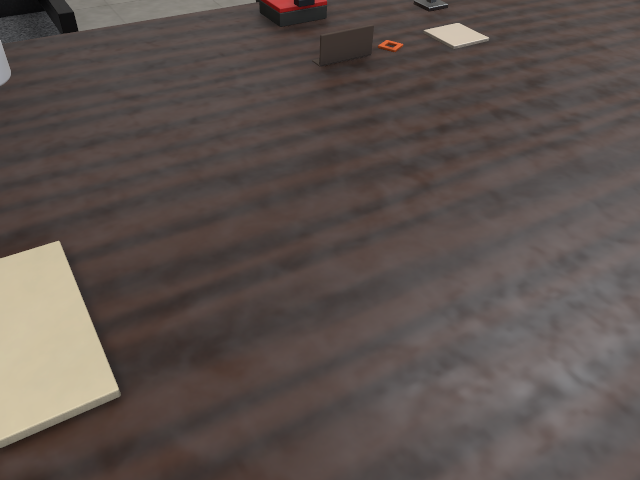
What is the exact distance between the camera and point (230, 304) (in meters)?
0.619

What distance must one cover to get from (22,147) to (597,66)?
1055 millimetres

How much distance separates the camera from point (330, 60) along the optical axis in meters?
1.092

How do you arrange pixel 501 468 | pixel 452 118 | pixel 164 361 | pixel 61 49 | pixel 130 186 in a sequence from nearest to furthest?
pixel 501 468 → pixel 164 361 → pixel 130 186 → pixel 452 118 → pixel 61 49

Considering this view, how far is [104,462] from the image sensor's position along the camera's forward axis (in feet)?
1.571

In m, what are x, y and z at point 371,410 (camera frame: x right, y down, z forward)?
(0.047, 0.157, 0.524)

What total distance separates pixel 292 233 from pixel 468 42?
2.335 feet

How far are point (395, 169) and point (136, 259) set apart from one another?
0.384 m

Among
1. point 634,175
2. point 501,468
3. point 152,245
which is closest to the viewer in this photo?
point 501,468

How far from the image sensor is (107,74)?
1.038 m

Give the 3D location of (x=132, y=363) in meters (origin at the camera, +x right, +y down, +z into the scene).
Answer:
(-0.183, 0.121, 0.556)

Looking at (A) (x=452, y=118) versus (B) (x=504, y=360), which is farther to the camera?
(A) (x=452, y=118)

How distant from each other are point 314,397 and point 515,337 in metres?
0.224

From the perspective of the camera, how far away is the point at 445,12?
1345 mm

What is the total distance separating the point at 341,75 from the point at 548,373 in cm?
69.4

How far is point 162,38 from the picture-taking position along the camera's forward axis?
117.4cm

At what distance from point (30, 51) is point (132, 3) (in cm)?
272.1

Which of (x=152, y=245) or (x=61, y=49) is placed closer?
(x=152, y=245)

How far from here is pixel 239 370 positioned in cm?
55.4

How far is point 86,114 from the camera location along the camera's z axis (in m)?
0.925

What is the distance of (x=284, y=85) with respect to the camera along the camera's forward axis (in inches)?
40.42

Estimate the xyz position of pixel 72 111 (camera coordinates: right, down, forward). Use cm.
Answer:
(-40.4, -21.0, 93.1)
